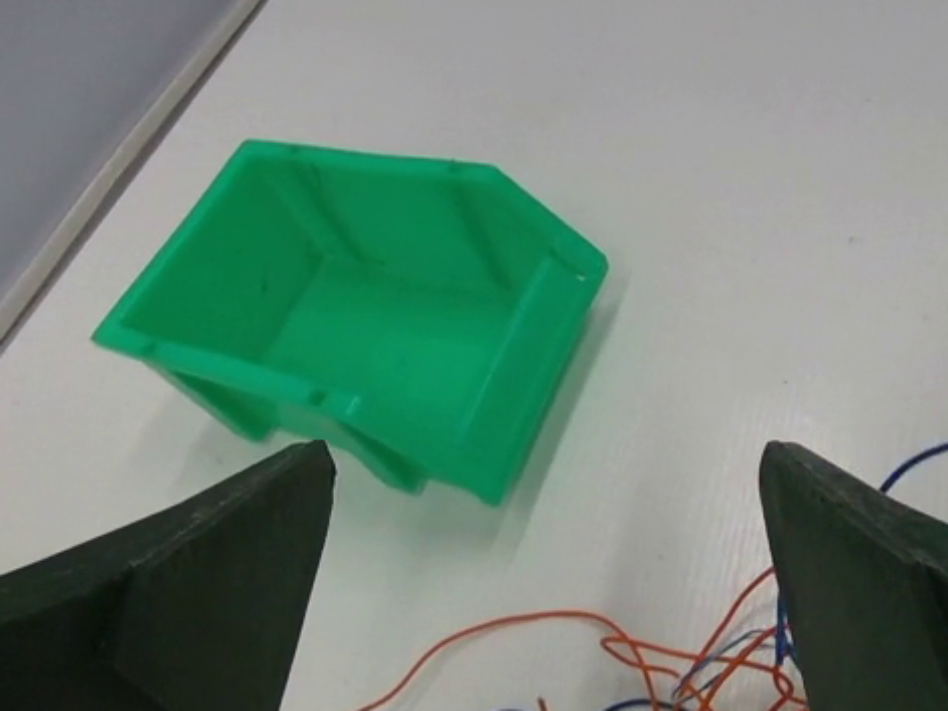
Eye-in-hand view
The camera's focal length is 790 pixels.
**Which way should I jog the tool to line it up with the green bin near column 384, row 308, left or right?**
left

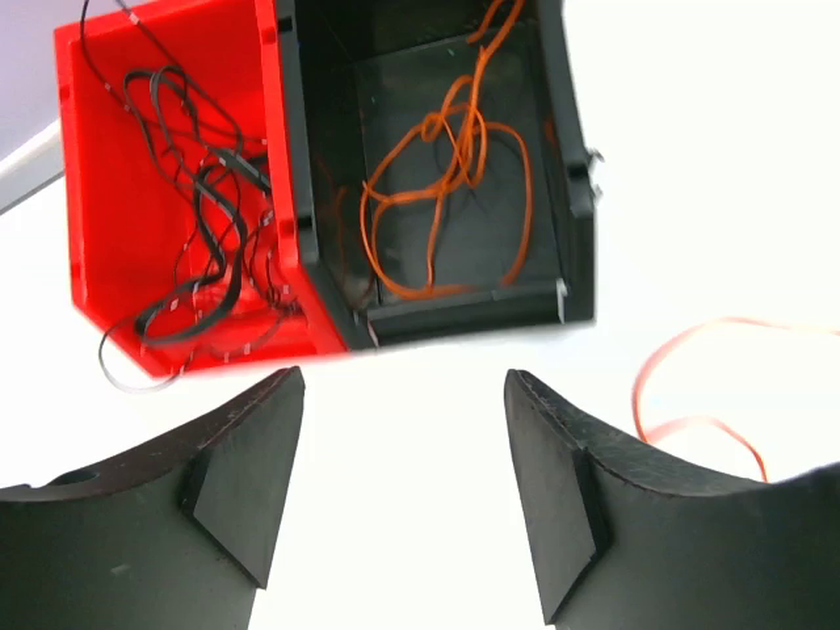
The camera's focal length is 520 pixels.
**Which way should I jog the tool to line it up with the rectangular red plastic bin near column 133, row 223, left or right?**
left

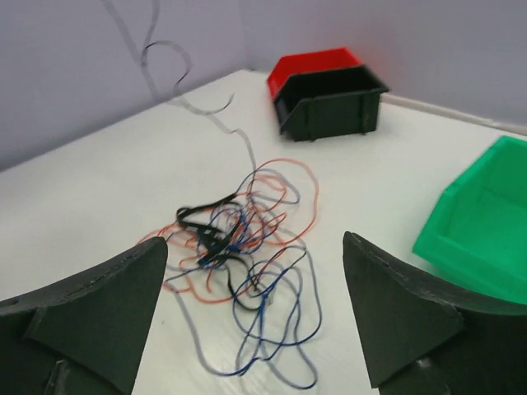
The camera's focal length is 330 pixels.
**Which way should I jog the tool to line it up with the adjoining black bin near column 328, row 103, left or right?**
right

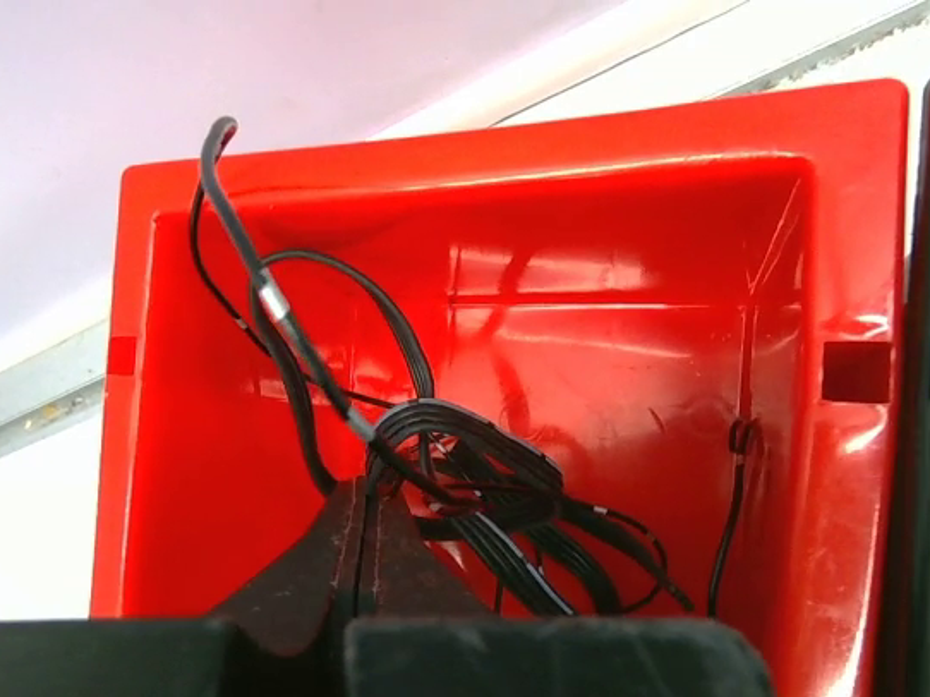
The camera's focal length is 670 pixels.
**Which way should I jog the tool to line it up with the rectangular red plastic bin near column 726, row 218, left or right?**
right

